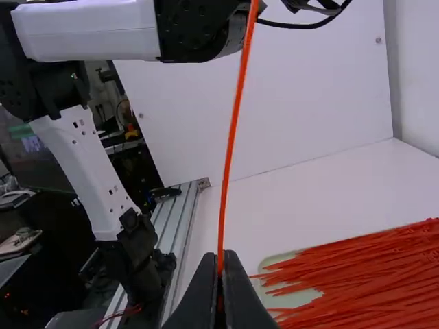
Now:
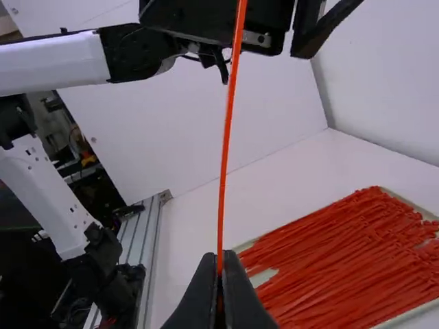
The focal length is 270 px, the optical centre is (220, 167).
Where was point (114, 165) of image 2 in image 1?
[157, 144]
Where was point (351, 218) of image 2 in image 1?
[421, 250]
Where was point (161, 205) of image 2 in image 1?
[198, 192]
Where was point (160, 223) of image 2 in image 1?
[195, 211]
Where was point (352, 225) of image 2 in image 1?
[422, 260]
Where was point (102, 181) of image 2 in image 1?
[142, 156]
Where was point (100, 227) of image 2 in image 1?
[138, 213]
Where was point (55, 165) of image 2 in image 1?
[100, 135]
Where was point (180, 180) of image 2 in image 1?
[221, 170]
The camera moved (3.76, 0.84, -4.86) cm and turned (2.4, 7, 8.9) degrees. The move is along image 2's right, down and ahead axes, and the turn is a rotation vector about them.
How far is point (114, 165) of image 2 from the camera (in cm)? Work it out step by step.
In image 1: (157, 144)
Lens distortion: small
With the camera's turn undone = (157, 144) rotated by (-2.4, -7, -8.9) degrees = (119, 168)
Shift in x = 119 − 114 = 5 px, too small to triangulate
Estimated depth ≈ 90.1 cm
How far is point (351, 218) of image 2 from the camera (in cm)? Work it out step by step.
In image 1: (421, 250)
Lens distortion: small
With the camera's turn undone = (421, 250) rotated by (-2.4, -7, -8.9) degrees = (386, 228)
Shift in x = 386 − 351 = 35 px
Pixels from centre = 386 − 220 = 166 px
Depth = (focal length × move right − pixels from centre × move ahead) / shift = (270 × 3.76 − 166 × (-4.86)) / 35 = (1015.2 − (-806.76)) / 35 = 1821.96 / 35 = 52.1 cm
